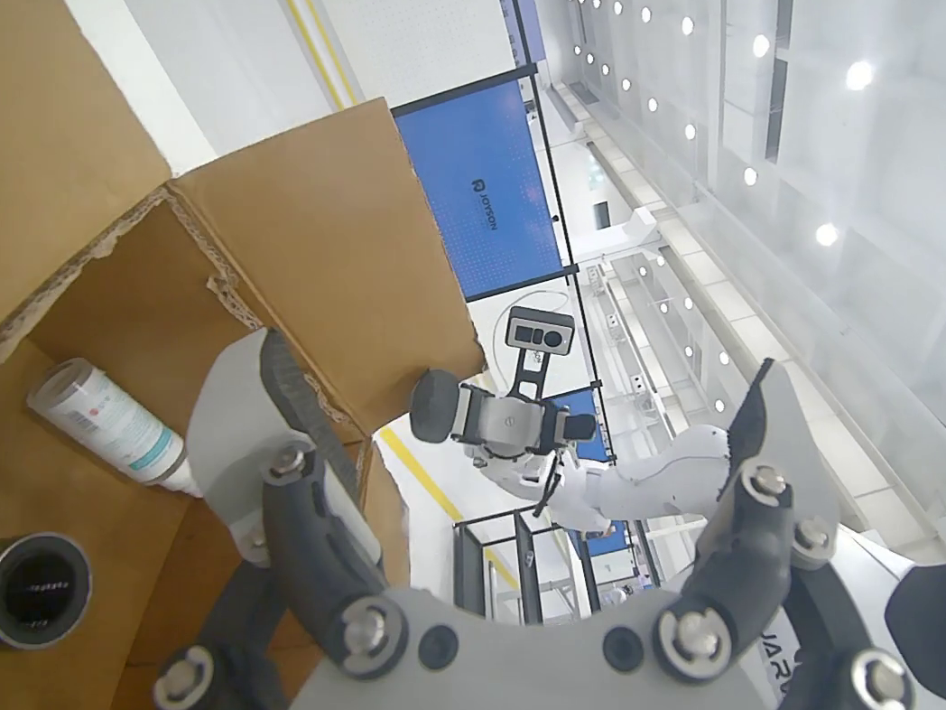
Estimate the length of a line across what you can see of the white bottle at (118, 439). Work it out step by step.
Physical span ≈ 4.1 cm
Opposite edges: (103, 461), (143, 406)
Span in the image = √((143 − 103)² + (461 − 406)²) = 68 px
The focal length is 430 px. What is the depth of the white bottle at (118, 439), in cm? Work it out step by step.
Depth = focal length × physical span / span in the image = 430 × 4.1 / 68 = 25.9 cm
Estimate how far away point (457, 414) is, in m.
0.36
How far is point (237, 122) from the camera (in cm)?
142.5
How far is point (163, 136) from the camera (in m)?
0.39
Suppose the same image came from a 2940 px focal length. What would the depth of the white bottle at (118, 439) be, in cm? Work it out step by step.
Depth = focal length × physical span / span in the image = 2940 × 4.1 / 68 = 177.3 cm
